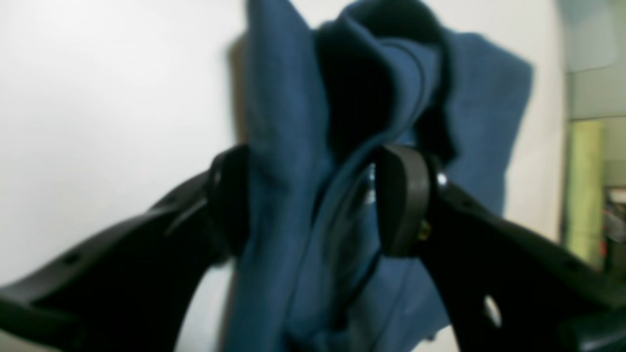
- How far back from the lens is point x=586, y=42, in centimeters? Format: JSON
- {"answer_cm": 47.3}
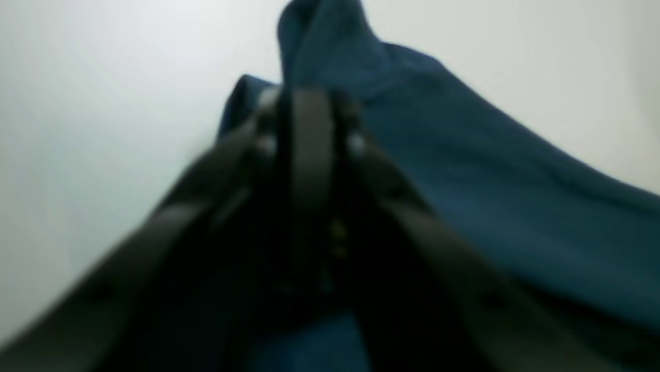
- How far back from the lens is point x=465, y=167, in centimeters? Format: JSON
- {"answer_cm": 19.3}
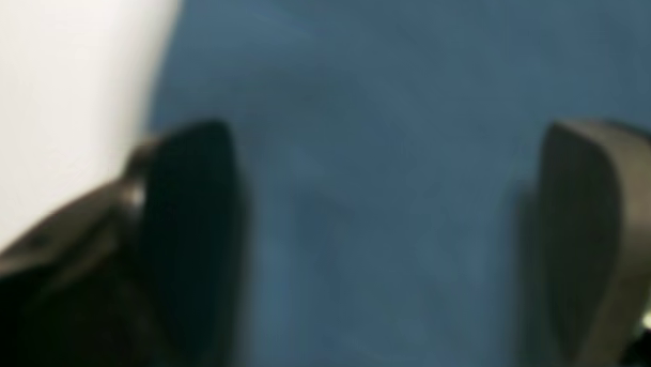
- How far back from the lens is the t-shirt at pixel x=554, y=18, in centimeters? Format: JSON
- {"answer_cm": 13.3}
